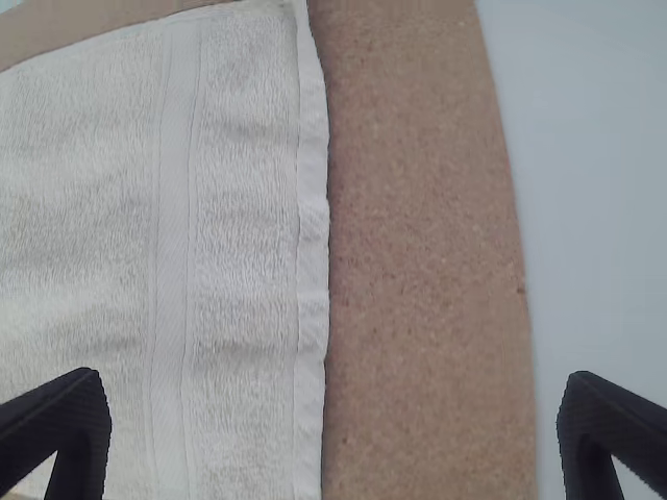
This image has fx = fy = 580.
distance to the point at (321, 461) minus distance to the point at (565, 442) (centimetres): 14.6
the point at (265, 180) camera depth (centimetres): 26.2
estimated depth of the point at (158, 36) (centimetres): 29.1
